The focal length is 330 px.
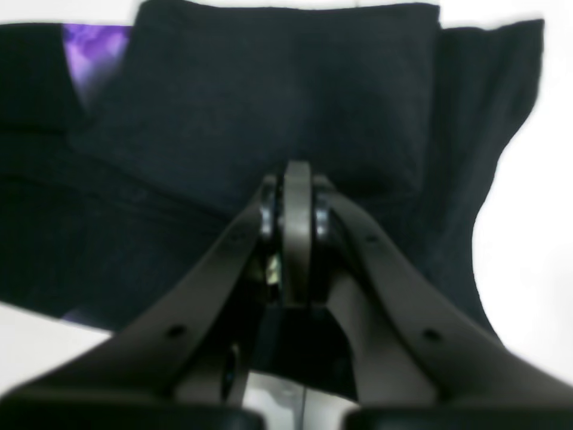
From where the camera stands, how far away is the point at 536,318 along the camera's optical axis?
0.588 feet

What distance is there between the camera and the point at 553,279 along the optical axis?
0.581 feet

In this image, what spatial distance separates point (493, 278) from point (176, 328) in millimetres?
188

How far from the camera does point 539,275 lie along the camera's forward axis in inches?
7.03

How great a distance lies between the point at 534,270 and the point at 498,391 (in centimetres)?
17.4

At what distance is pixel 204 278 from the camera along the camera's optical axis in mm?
73

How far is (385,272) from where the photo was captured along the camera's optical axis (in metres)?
0.072

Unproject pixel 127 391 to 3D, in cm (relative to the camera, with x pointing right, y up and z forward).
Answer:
(-2.2, -2.4, 4.6)

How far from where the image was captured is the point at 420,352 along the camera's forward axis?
53mm

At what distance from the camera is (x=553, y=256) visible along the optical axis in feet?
0.580

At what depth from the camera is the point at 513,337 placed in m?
0.182

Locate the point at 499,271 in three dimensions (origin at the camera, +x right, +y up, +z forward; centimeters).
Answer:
(12.3, -3.3, 18.3)

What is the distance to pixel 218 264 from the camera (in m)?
0.077

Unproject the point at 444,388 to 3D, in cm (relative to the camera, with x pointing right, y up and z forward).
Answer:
(2.3, -2.5, 4.6)
